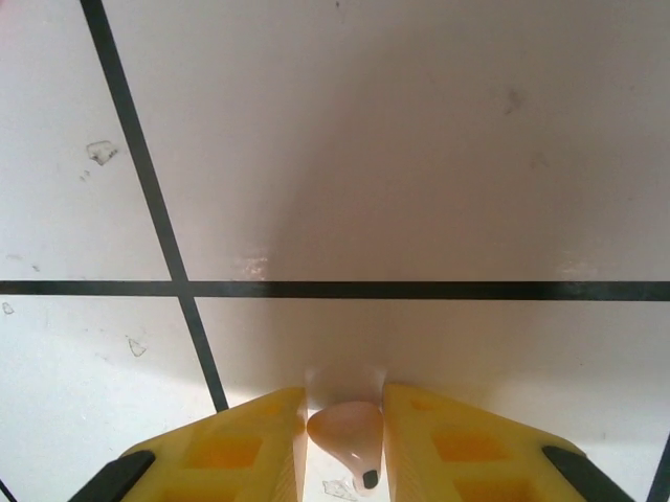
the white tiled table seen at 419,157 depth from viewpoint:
6.6 cm
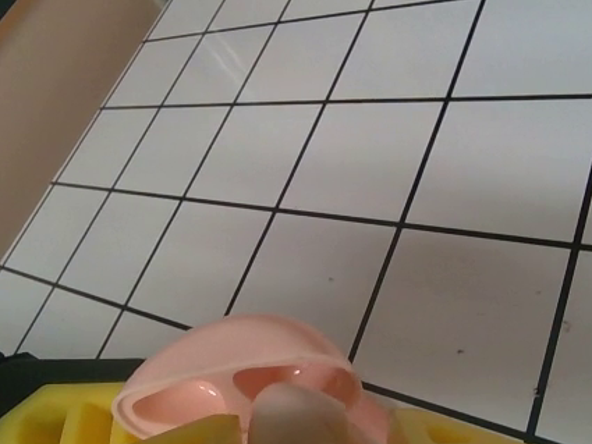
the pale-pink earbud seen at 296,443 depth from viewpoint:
8.9 cm
